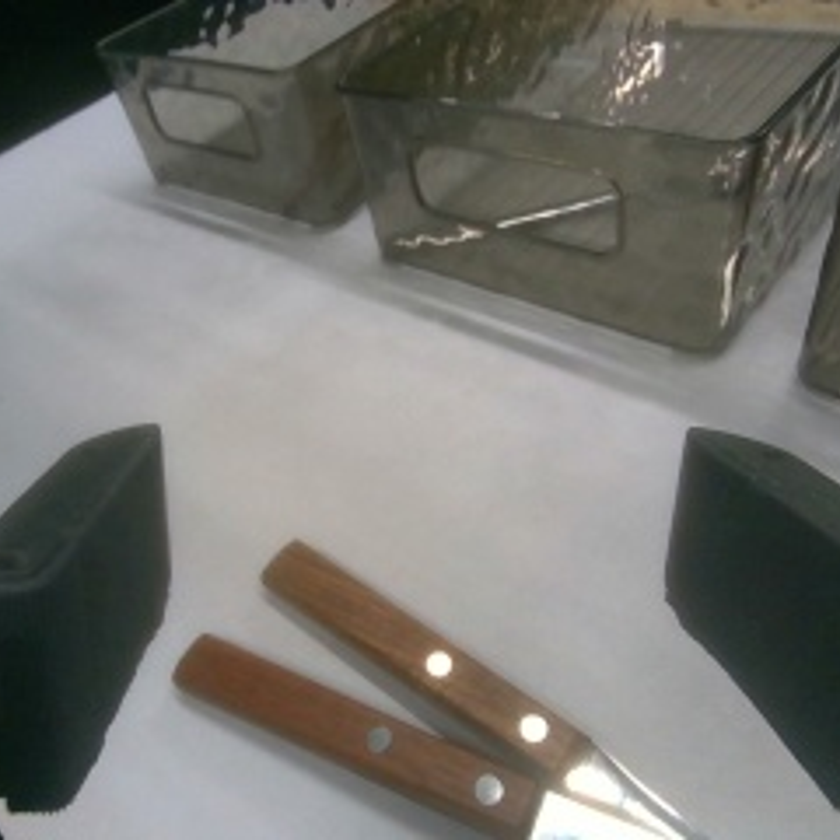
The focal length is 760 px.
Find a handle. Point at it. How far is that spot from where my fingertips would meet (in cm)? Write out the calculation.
Where the fingertips would meet: pixel (409, 464), depth ≈ 11.2 cm
Handle: pixel (418, 764), depth ≈ 16.7 cm
Forward = object depth - fingertip depth = 16.7 - 11.2 = 5.5 cm
Right of the fingertips ≈ 0.6 cm
Down from the fingertips ≈ 6.9 cm
Total distance = √(forward² + right² + down²) = √(5.5² + 0.6² + 6.9²) = 8.8 cm
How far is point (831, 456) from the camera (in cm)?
21.3
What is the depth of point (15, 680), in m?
0.065
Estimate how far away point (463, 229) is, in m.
0.285
